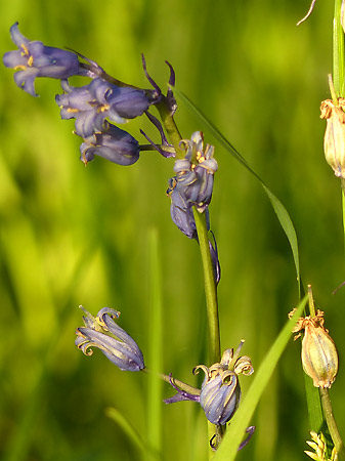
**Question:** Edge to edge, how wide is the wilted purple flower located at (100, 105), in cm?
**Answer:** ~1.0 cm.

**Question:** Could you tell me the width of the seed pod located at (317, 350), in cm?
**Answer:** ~0.7 cm.

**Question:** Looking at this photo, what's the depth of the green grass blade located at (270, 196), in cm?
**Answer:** ~23.5 cm.

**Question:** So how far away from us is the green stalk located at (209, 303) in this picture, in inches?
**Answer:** ~9.3 in.

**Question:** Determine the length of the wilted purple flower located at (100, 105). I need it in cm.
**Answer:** ~1.7 cm.

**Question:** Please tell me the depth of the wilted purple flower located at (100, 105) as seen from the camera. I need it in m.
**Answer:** ~0.238 m.

